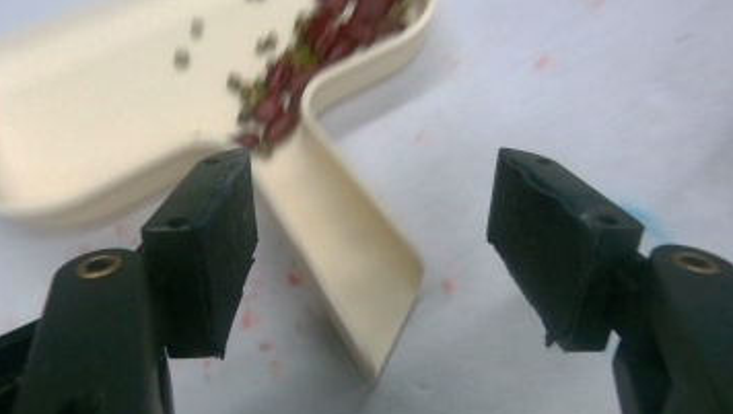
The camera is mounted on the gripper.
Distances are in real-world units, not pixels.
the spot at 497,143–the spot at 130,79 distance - 14 centimetres.
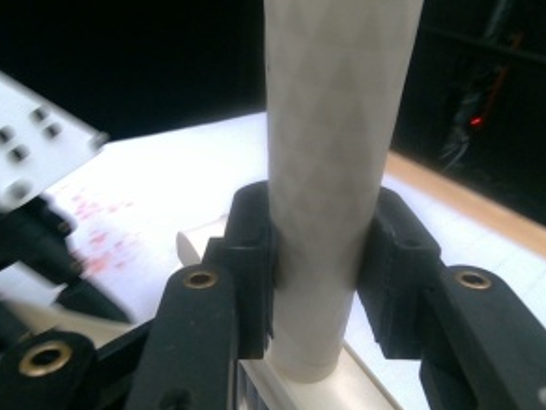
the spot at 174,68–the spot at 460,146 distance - 125 centimetres.
